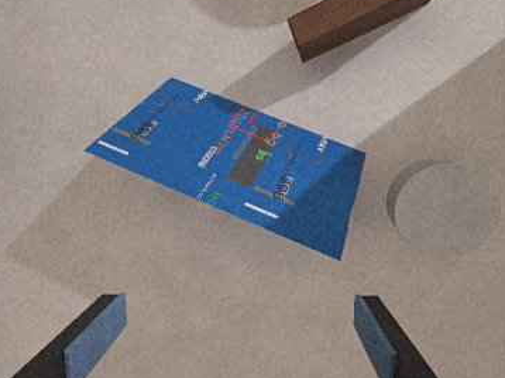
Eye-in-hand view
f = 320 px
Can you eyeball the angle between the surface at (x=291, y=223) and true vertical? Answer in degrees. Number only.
36
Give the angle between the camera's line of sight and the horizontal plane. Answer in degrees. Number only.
74
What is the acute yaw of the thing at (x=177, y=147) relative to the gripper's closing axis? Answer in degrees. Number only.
21
